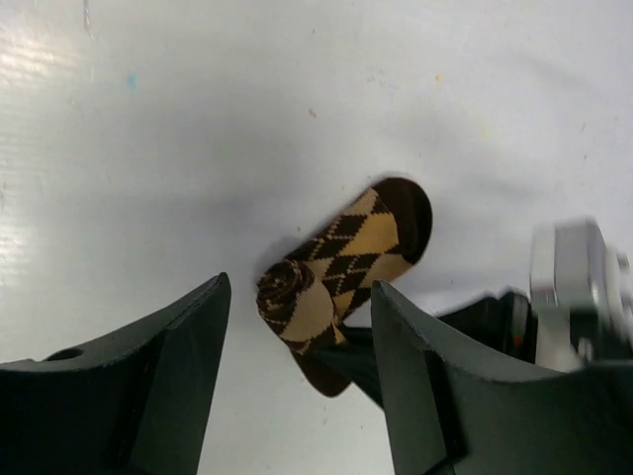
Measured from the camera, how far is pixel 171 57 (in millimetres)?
195

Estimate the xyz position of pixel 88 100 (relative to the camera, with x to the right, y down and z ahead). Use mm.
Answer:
(-108, -67, 183)

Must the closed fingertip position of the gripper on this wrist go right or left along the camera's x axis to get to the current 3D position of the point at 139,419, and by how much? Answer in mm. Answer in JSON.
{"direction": "left", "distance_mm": 28}

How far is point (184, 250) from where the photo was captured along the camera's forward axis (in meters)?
0.229

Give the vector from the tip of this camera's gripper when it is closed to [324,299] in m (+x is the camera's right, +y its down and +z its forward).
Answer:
(0.012, 0.021, 0.102)

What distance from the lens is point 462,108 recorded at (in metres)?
0.302

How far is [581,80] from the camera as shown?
36.6 cm

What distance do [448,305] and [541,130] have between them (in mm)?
186

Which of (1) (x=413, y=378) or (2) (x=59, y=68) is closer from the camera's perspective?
(1) (x=413, y=378)

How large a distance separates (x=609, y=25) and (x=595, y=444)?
1.533 ft

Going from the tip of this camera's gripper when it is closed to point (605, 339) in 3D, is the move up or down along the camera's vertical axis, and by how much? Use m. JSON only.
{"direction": "down", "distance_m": 0.019}

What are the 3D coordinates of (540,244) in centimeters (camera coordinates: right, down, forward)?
(9.3, 0.2, 15.8)

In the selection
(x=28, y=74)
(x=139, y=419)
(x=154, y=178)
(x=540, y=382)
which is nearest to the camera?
(x=540, y=382)

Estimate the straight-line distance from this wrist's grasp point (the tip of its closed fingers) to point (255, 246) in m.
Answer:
0.108

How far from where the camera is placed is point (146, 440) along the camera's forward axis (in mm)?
79

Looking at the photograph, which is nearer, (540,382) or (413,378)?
(540,382)

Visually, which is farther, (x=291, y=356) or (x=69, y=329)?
(x=291, y=356)

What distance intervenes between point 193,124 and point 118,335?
15.0 centimetres

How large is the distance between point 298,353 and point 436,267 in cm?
15.2

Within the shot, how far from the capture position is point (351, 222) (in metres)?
0.269

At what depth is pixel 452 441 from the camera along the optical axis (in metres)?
0.065

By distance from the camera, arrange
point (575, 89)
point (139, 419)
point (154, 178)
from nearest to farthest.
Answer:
point (139, 419), point (154, 178), point (575, 89)

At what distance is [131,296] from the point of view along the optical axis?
0.221 meters

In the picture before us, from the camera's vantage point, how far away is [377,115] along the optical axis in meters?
0.266

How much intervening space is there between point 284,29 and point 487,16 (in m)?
0.168

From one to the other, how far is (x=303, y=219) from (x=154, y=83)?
11.9cm

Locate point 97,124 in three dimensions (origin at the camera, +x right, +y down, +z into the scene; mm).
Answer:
(-107, -57, 188)
